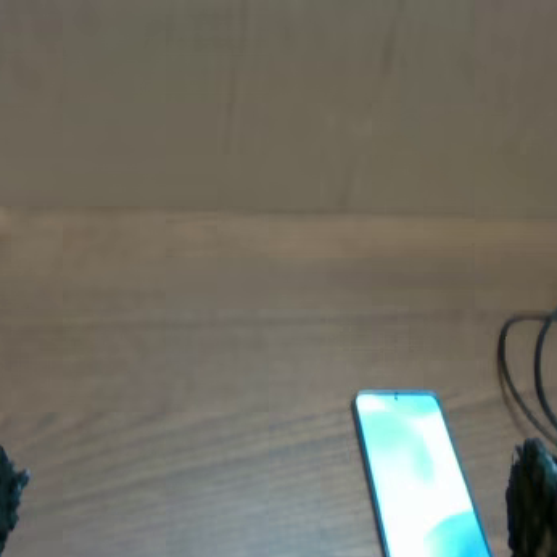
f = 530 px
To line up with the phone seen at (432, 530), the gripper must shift right.
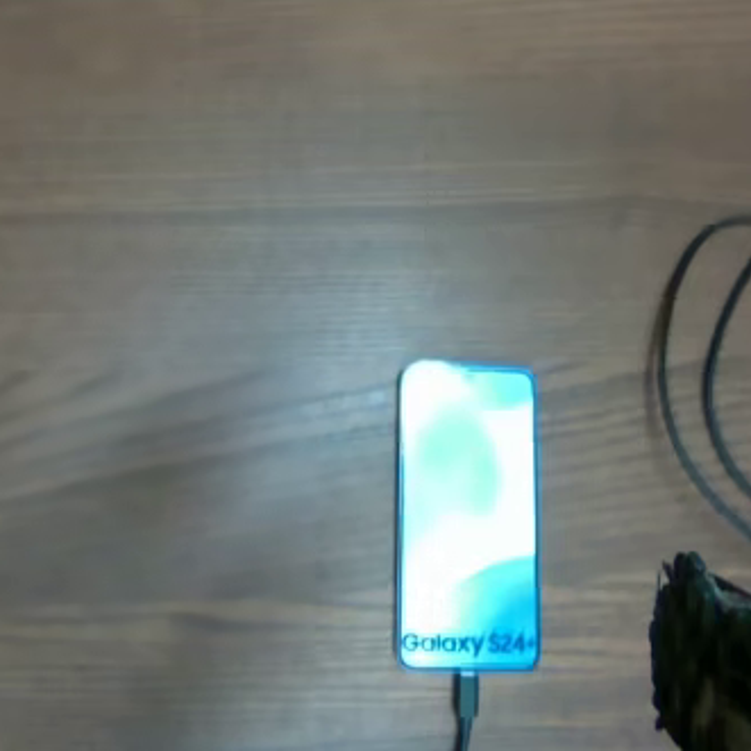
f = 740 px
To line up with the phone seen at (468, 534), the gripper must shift right.
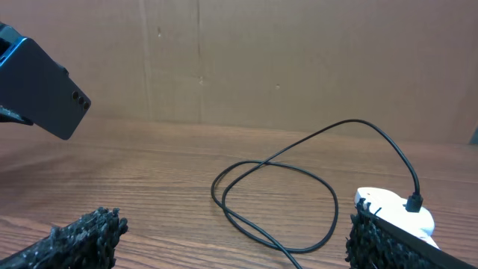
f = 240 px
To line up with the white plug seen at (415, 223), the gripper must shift right.
